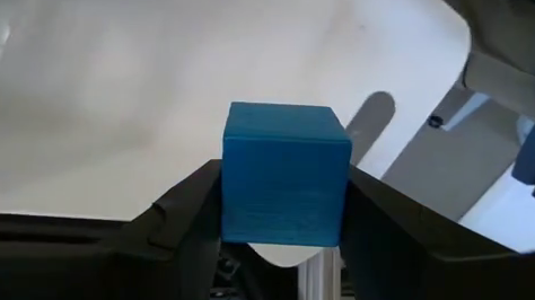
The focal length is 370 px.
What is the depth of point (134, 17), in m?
0.164
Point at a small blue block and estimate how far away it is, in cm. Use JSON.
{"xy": [287, 143], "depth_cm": 8.7}
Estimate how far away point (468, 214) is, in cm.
234.7
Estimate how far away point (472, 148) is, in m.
2.052
